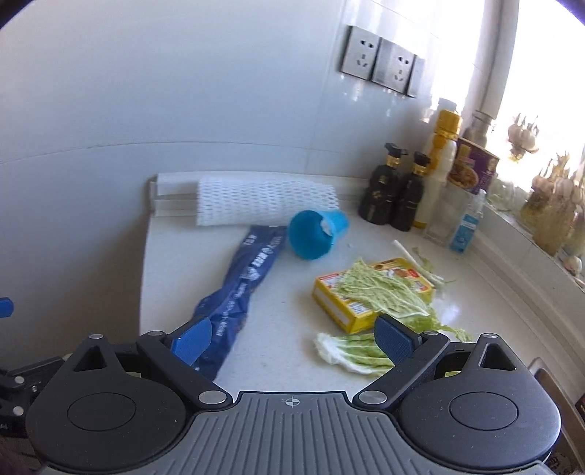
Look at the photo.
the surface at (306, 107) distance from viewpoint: 38.9 cm.
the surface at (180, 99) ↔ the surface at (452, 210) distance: 51.3 cm.
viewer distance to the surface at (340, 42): 33.2 cm.
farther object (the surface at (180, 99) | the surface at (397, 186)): The surface at (397, 186).
